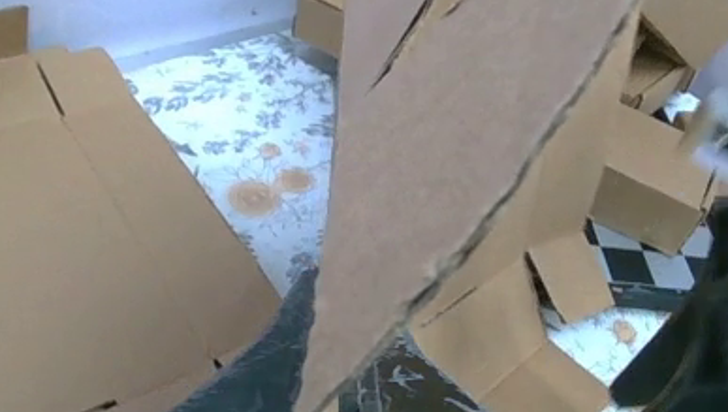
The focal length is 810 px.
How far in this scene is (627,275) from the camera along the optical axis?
1.989ft

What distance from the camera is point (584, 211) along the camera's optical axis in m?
0.593

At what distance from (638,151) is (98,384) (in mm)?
433

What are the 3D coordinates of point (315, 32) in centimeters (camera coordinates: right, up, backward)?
(-4.4, 15.5, -72.5)

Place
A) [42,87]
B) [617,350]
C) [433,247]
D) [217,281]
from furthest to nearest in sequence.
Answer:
[42,87] > [617,350] > [217,281] > [433,247]

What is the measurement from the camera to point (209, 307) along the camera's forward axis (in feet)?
1.692

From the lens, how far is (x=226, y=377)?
97mm

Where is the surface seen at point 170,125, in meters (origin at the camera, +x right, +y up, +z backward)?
(-0.157, 0.066, -0.654)

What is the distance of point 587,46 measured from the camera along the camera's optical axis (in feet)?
0.231

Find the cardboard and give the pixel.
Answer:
(497, 98)

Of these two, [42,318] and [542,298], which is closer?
[42,318]

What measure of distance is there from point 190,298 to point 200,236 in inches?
2.06

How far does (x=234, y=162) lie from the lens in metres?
0.637

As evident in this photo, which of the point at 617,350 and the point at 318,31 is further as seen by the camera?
the point at 318,31

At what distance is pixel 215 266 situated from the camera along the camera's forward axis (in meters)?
0.538

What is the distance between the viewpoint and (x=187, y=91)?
68.7cm

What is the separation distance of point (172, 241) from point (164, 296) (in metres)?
0.046

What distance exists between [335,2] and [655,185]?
30.6 cm
